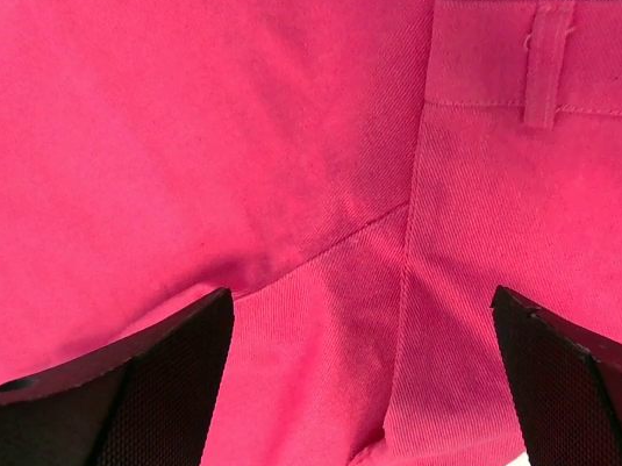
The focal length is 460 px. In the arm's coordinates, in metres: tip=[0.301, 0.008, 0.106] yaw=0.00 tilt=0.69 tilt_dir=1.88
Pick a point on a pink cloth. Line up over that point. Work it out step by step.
Pink cloth: pixel (209, 116)
Spot straight below the gripper: (399, 245)
Offset right in the image ≈ -0.106 m
Offset up in the image ≈ 0.063 m
Image right, in the arm's axes = (cos(yaw), sin(yaw)) = (cos(0.00), sin(0.00)) = (1.000, 0.000)
Image up, in the arm's axes = (-sin(yaw), cos(yaw)) = (0.000, 1.000)
Move = offset right × image right + offset up × image up = -0.106 × (1.000, 0.000) + 0.063 × (0.000, 1.000) = (-0.106, 0.063) m
Goal = tip + move = (0.301, 0.008) + (-0.106, 0.063) = (0.195, 0.071) m
Length of the move = √((-0.106)² + 0.063²) = 0.123 m
Already lined up (within 0.02 m)? 0.123 ≥ 0.02, so no
